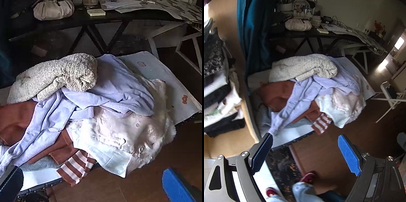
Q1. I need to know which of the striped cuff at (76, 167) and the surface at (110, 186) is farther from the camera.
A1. The surface at (110, 186)

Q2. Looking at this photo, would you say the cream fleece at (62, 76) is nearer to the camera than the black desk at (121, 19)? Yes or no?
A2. Yes

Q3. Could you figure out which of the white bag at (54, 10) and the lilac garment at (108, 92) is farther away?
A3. The white bag

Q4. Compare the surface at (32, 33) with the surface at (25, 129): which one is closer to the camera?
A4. The surface at (25, 129)

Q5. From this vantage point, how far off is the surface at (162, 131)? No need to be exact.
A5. Roughly 55 centimetres

